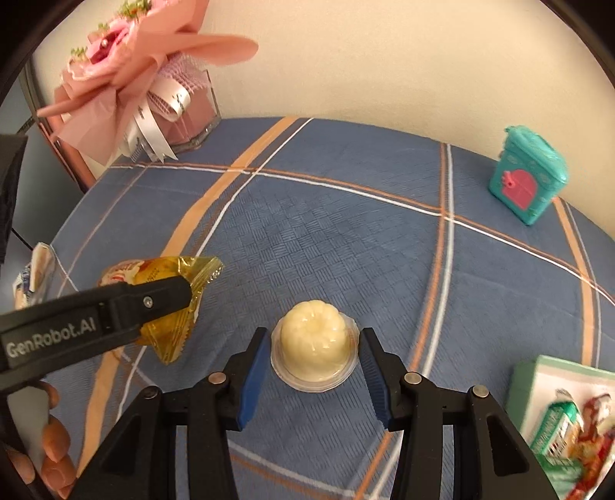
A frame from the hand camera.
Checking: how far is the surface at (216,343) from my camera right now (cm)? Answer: 15.1 cm, roughly.
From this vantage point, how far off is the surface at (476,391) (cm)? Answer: About 6.1 cm from the camera.
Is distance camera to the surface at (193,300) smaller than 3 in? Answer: No.
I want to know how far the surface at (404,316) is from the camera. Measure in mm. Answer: Maybe 148 mm.
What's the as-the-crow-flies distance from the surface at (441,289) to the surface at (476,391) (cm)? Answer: Approximately 10.3 cm.
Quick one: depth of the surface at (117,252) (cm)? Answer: Its depth is about 20.7 cm.
